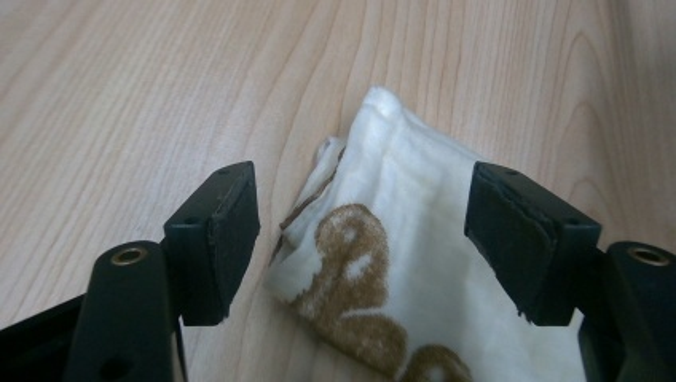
For the surface at (592, 247) versus the surface at (455, 358), closer to the camera is the surface at (592, 247).
The surface at (322, 167) is at a depth of 13cm.
Depth comparison of the surface at (528, 314) and the surface at (313, 284): the farther is the surface at (313, 284).
The picture puts the surface at (284, 330) at a depth of 11cm.
